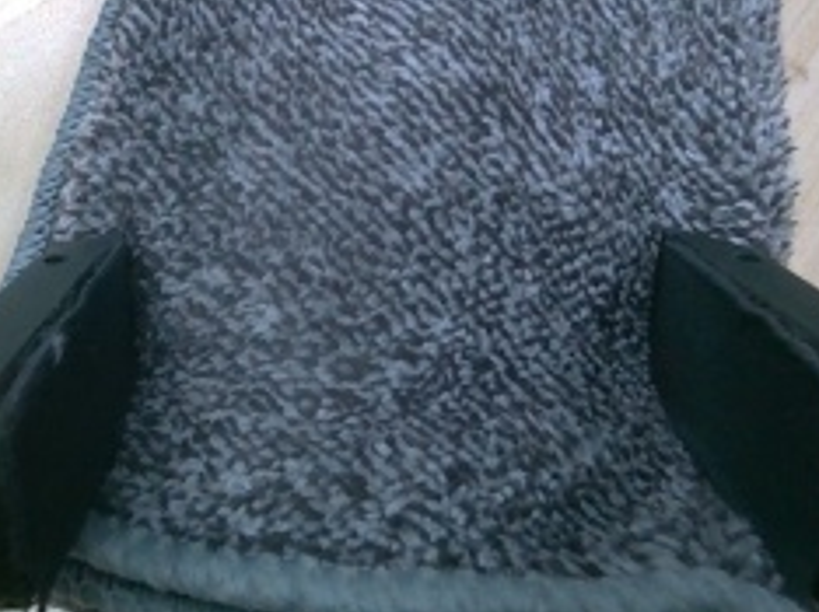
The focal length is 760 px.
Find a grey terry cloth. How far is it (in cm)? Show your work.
Position in the image: (428, 85)
Opposite edges: (26, 232), (789, 232)
Size in the image = 789 - 26 = 763 px
Real size ~ 10.1 cm
Depth = focal length * real size / size in the image = 760 * 10.1 / 763 = 10.1 cm
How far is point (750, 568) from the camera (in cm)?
8.2
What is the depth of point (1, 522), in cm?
6.3
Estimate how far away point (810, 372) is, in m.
0.067
